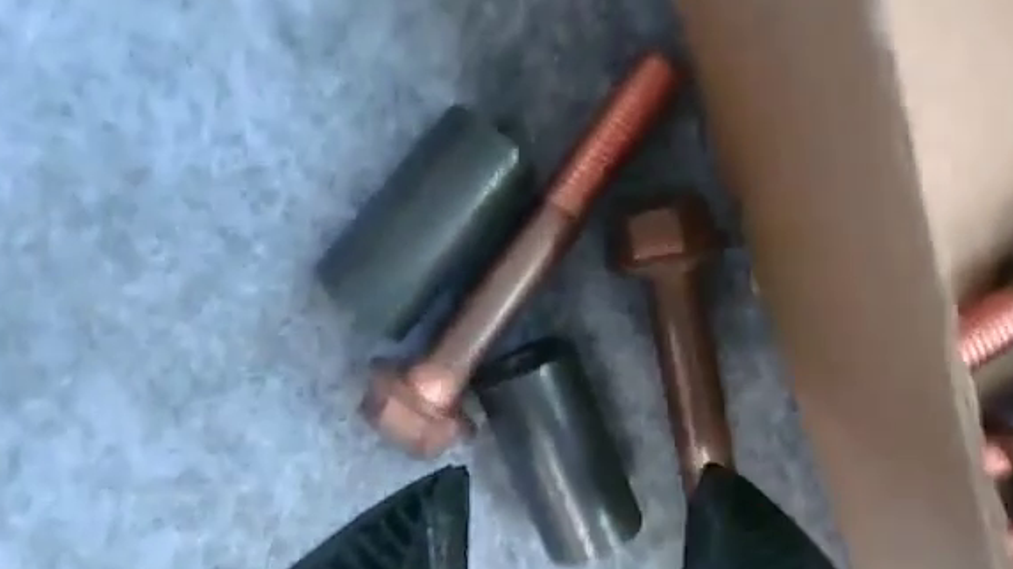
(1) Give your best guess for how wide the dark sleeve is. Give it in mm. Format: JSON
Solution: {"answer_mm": 18}
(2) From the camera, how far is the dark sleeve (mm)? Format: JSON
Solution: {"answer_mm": 126}
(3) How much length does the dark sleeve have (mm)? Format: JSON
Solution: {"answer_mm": 36}
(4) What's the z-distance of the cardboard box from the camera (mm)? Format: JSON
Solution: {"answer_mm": 105}
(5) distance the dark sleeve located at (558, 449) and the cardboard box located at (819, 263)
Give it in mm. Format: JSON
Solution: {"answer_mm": 49}
